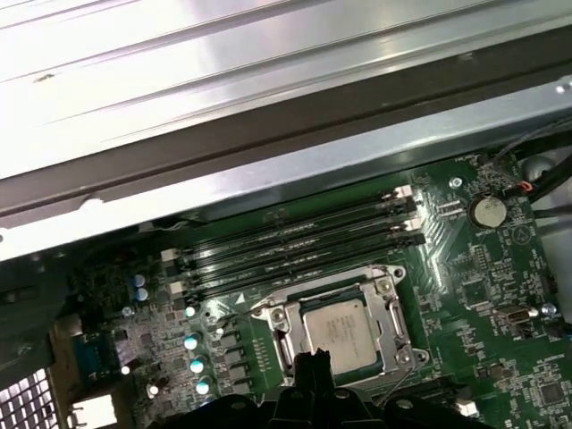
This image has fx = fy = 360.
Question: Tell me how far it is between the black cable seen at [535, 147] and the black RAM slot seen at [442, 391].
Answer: 0.179 metres

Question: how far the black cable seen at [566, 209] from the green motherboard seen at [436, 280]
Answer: 0.110 metres

